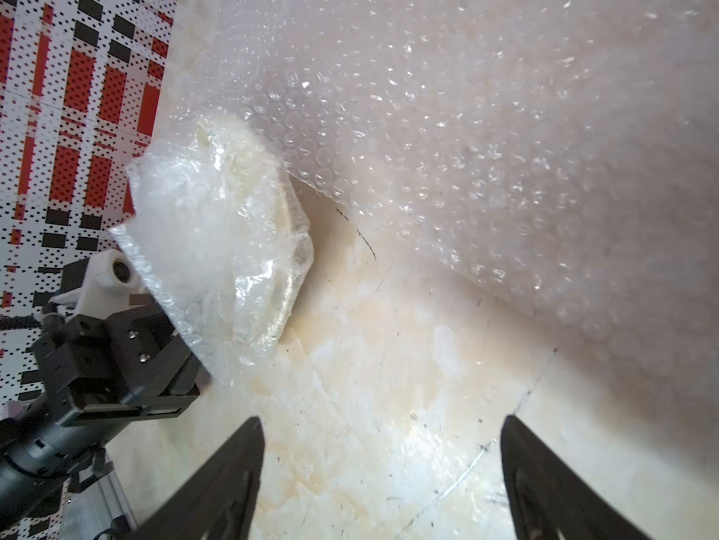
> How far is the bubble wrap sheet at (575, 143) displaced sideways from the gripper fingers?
The lateral shift required before the jaws line up with the bubble wrap sheet at (575, 143) is 83 millimetres right.
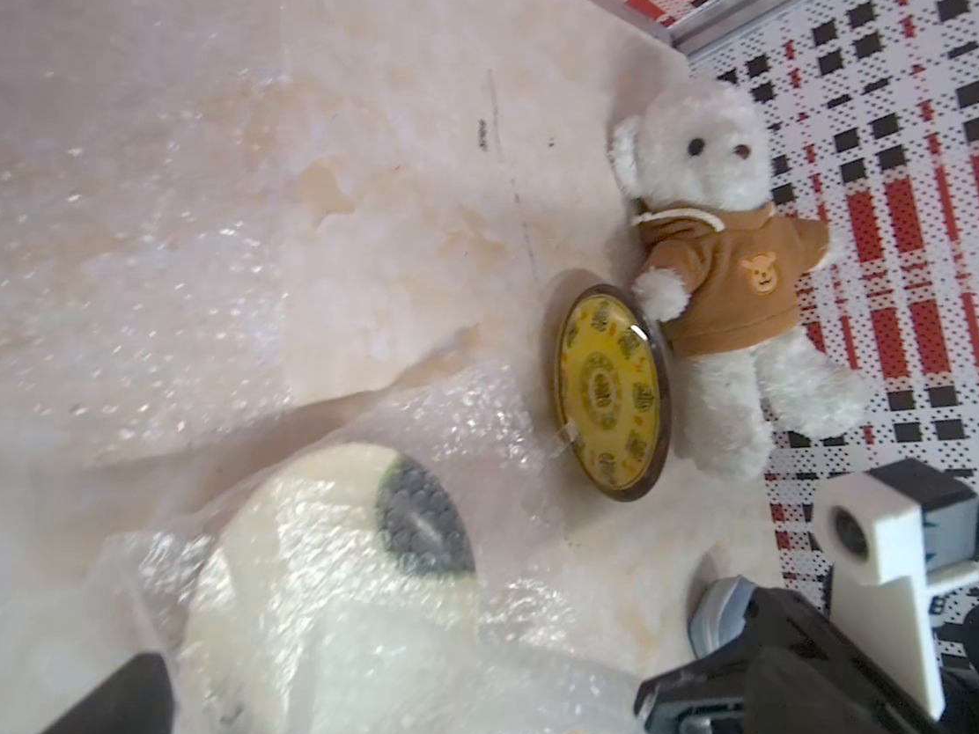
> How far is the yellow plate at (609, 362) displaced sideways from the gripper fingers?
The lateral shift required before the jaws line up with the yellow plate at (609, 362) is 118 millimetres right.
